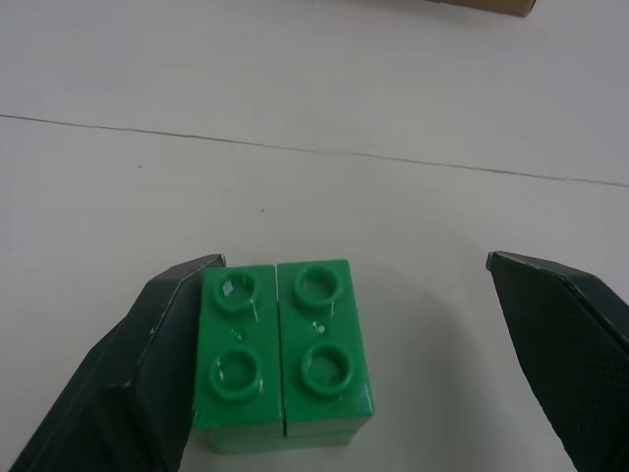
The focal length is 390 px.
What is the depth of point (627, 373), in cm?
5.7
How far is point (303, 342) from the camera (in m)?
0.08
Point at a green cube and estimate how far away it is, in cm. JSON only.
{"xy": [326, 385], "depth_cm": 7.5}
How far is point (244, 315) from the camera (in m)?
0.08
